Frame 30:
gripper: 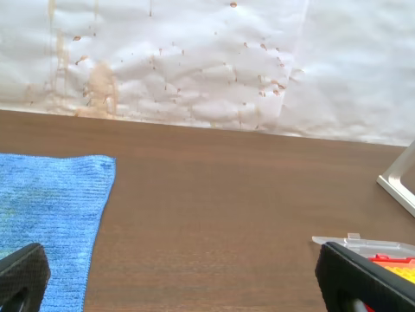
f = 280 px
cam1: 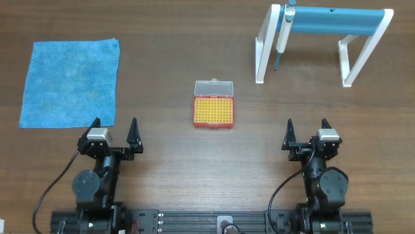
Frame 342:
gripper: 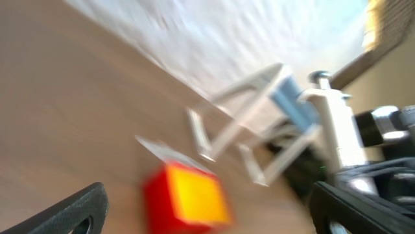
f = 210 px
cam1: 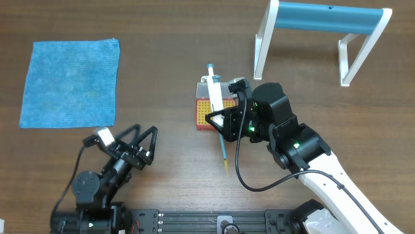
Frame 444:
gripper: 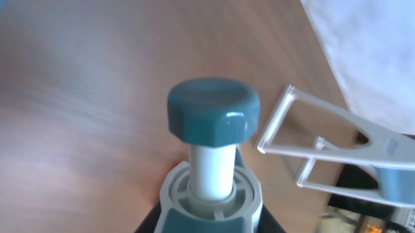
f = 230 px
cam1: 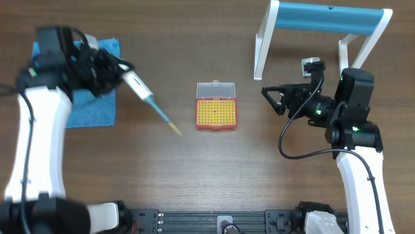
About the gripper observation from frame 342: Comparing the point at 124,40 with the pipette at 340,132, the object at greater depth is the point at 124,40.
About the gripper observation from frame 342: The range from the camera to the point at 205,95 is eighty-two centimetres.
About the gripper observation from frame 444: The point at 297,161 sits seventy-three centimetres from the camera.
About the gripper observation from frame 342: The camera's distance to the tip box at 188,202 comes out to twenty-eight centimetres.
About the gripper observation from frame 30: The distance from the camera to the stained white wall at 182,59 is fifty-seven centimetres.
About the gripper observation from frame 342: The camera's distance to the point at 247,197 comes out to fifty-seven centimetres.
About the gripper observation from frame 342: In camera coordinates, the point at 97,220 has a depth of nine centimetres.
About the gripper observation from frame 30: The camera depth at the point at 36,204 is thirty-three centimetres.
